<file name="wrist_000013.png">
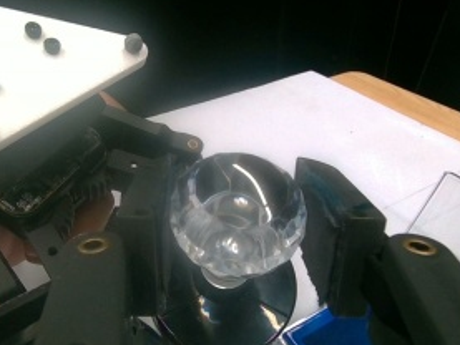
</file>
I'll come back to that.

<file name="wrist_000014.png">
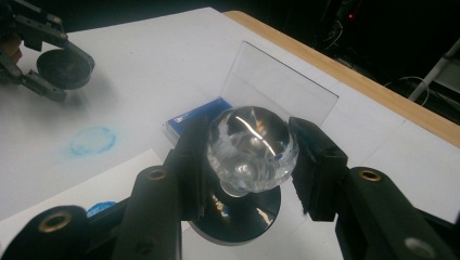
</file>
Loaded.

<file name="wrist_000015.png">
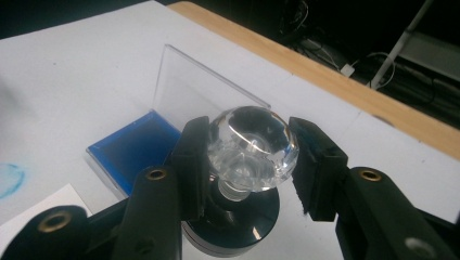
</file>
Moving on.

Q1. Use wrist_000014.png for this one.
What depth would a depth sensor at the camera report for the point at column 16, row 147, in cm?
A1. Somewhere near 26 cm.

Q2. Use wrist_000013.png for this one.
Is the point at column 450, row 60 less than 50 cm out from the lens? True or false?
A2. false

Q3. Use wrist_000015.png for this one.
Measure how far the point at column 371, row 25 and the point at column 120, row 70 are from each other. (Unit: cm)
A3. The distance is about 162 cm.

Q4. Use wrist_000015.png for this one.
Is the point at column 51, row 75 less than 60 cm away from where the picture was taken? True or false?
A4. true

